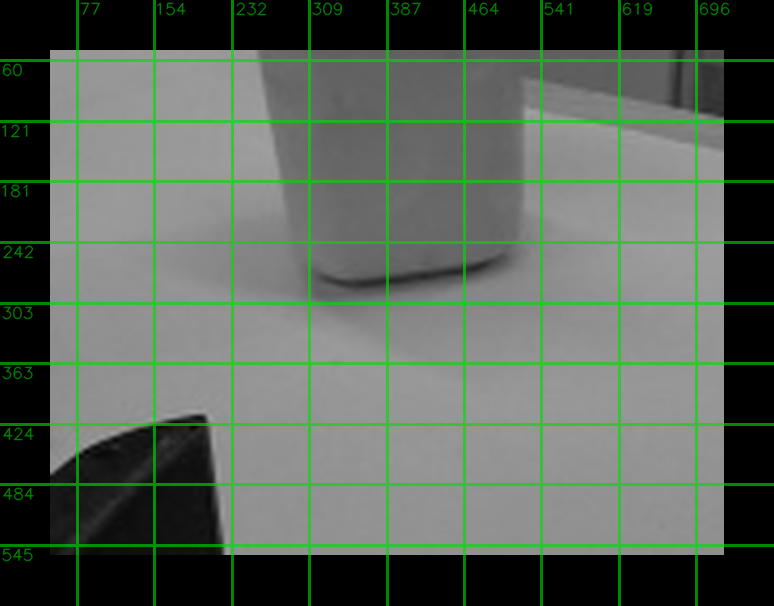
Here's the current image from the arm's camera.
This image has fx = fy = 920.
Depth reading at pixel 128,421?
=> Approx. 0.278 metres.
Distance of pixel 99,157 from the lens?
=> Approx. 0.458 metres.
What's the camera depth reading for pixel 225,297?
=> Approx. 0.335 metres.
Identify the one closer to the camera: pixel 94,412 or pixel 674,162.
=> Pixel 94,412.
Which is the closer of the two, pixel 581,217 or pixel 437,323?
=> Pixel 437,323.
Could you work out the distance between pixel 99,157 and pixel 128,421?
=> Approx. 0.213 metres.
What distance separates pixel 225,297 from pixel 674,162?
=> Approx. 0.207 metres.
